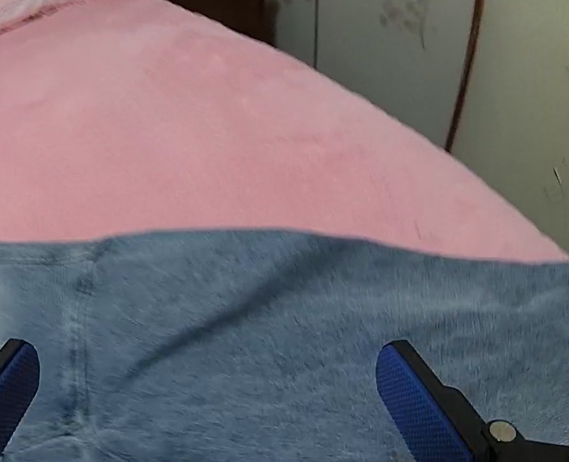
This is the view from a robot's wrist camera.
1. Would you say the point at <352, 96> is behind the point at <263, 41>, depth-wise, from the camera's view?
No
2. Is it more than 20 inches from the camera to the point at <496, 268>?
No
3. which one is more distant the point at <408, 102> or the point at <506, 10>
point at <408, 102>
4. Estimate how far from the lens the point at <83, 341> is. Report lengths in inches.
8.2
